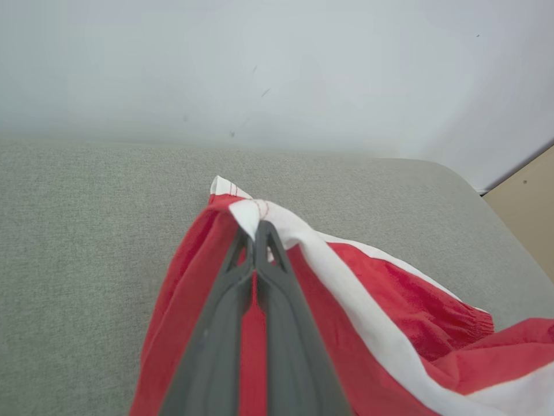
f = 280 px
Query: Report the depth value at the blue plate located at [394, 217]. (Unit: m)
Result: no blue plate in view
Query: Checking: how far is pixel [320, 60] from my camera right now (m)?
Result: ~0.434 meters
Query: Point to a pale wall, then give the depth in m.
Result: [286, 69], 0.426 meters
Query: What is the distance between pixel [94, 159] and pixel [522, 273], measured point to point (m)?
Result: ~0.591 meters
